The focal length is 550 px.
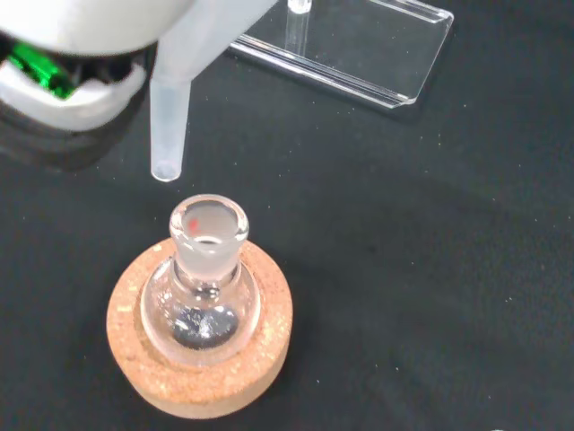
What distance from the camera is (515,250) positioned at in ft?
0.984

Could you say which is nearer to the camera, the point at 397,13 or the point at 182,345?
the point at 182,345

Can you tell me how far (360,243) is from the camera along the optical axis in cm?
29.5

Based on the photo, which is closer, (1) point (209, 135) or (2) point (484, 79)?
(1) point (209, 135)

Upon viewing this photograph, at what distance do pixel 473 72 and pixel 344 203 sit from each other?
0.142m

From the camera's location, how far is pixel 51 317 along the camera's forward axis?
0.261 meters

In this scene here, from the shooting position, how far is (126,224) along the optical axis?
29.0 cm

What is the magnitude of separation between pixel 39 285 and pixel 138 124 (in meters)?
0.110

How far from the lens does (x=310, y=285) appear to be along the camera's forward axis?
0.917 feet

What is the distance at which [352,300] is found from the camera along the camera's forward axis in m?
0.277

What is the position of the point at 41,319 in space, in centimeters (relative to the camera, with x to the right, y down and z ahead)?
(-11.7, 4.9, 26.0)

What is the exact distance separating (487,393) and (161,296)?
0.156 m

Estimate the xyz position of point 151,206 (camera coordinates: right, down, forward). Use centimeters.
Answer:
(-7.5, -0.6, 29.7)

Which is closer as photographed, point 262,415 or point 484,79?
point 262,415

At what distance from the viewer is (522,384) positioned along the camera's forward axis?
0.261 metres

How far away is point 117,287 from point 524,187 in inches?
9.15

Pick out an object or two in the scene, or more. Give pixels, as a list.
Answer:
- small clear round-bottom flask [205, 285]
- cork ring stand [202, 390]

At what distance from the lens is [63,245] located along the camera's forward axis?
28.1 centimetres
